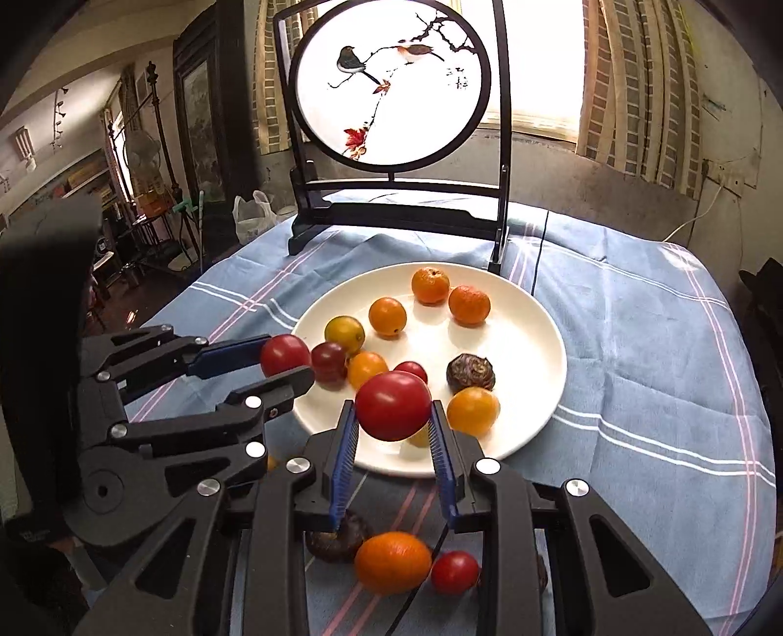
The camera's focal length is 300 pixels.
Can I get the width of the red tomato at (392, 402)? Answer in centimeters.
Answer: ~2.9 cm
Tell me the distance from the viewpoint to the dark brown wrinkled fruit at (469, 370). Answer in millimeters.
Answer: ~236 mm
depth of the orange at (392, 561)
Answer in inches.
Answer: ~5.1 in
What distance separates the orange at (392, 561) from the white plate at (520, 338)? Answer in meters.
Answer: ~0.231 m
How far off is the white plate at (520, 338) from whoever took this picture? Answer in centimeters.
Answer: ~28.2 cm
